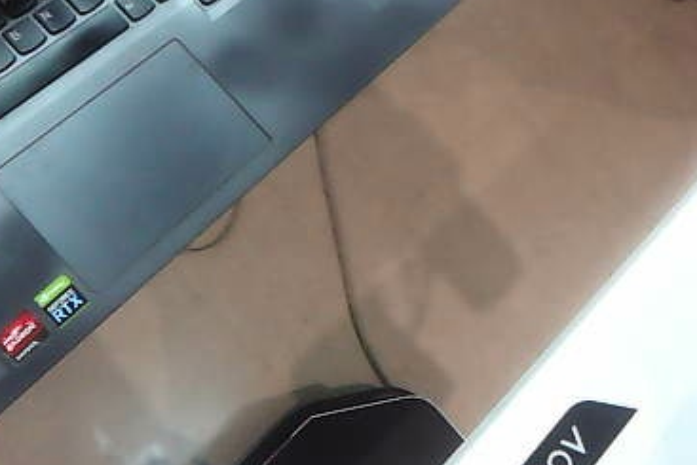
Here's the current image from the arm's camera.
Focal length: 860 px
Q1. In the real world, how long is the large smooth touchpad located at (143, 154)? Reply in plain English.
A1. It's 118 millimetres long.

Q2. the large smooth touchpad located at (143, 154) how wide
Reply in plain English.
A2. My estimate is 74 millimetres.

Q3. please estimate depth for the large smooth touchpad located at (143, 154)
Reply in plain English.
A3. Approximately 426 millimetres.

